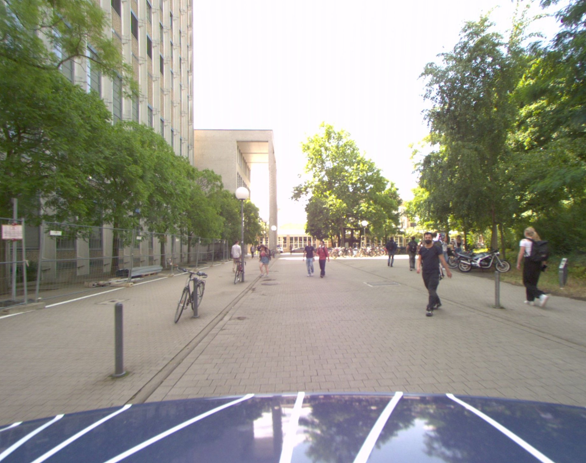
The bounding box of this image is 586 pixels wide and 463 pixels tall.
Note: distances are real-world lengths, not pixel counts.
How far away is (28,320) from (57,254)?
574 inches

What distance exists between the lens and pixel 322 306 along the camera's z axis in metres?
7.73

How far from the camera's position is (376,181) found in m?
39.8

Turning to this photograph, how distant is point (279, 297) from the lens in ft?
30.2

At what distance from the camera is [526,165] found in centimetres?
1155

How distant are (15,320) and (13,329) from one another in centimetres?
67

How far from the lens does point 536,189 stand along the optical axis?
775 centimetres

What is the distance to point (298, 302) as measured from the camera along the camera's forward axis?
8.34 metres

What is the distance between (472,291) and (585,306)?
8.69ft

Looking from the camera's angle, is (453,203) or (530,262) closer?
(530,262)

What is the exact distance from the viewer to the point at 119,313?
6.94 m

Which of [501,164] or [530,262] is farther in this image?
[501,164]

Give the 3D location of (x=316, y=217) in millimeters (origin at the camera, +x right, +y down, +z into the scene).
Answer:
(3311, -1852, 40239)

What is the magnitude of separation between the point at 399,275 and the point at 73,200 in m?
12.6

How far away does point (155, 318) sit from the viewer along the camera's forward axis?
21.4 ft

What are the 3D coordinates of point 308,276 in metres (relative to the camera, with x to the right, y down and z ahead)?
(0.77, 2.16, 13.79)

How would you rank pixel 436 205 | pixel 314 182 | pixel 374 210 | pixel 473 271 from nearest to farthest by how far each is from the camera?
pixel 473 271 → pixel 436 205 → pixel 374 210 → pixel 314 182

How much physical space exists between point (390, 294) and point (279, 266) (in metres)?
14.5

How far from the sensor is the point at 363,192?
4070 cm

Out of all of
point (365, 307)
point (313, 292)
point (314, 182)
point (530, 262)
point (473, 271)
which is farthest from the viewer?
point (314, 182)

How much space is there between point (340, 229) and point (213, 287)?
32417mm

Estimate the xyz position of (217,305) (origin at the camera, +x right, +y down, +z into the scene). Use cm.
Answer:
(-208, 206, 800)

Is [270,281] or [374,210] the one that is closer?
[270,281]
